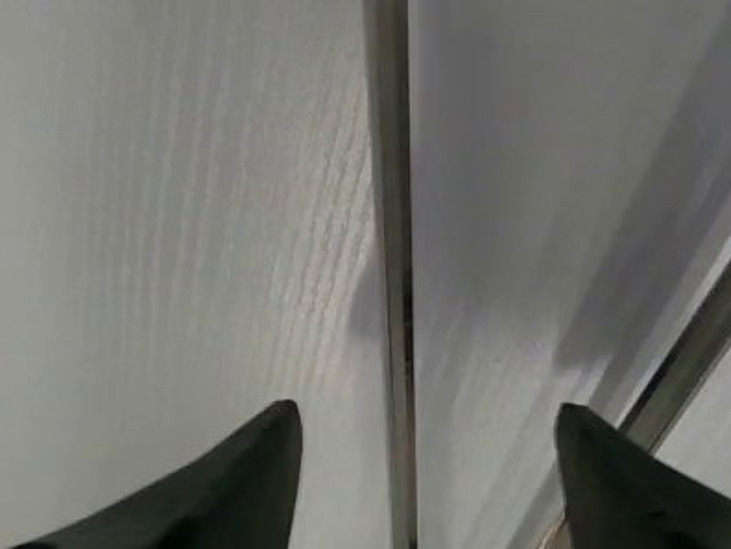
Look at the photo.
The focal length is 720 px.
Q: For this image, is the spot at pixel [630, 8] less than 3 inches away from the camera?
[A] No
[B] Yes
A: A
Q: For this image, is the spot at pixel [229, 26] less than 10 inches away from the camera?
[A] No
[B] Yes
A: B
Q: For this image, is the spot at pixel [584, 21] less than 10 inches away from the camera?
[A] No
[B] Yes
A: B
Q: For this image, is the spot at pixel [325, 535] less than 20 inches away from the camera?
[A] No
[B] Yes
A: B
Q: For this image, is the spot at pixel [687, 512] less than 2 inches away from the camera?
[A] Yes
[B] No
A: B
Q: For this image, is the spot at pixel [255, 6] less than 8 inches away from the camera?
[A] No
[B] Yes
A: B
